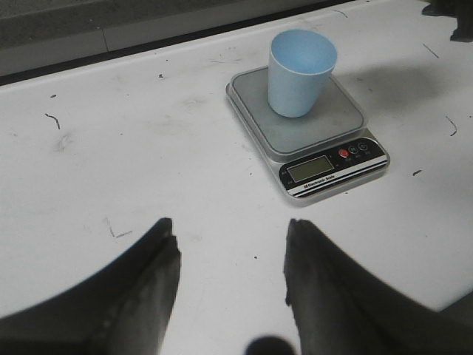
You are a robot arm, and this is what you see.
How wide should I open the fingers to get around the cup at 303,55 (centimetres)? 6.6 cm
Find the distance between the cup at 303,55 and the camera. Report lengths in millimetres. 433 mm
